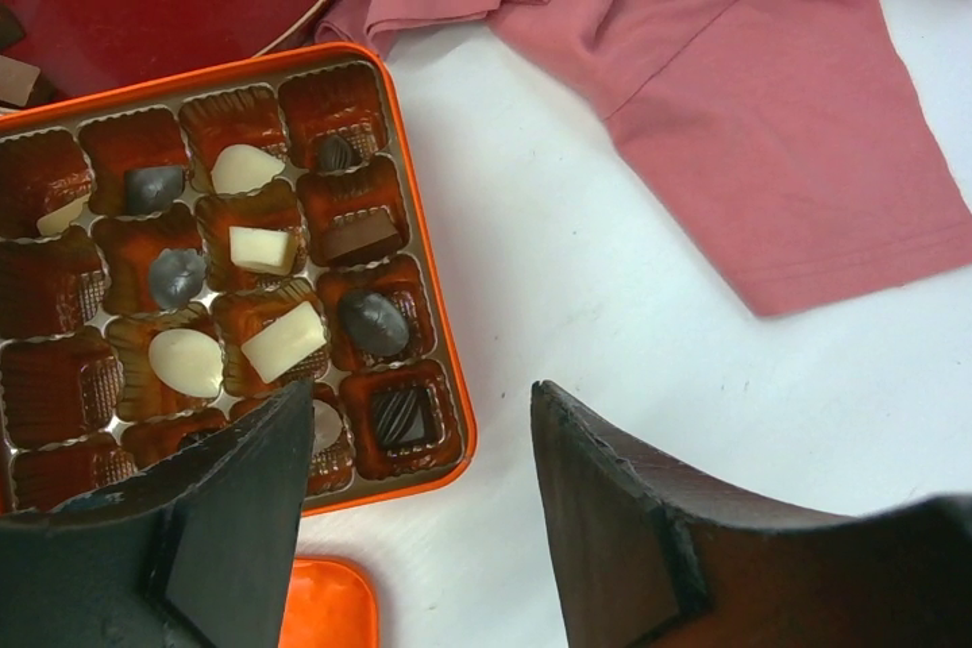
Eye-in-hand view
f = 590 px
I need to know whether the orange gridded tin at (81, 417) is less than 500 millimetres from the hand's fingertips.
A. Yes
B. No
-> A
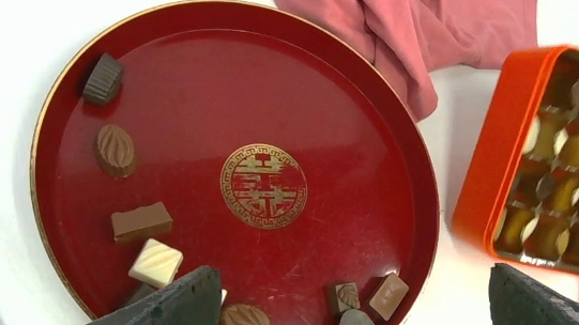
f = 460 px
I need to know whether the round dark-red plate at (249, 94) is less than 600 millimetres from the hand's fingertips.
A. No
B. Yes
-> B
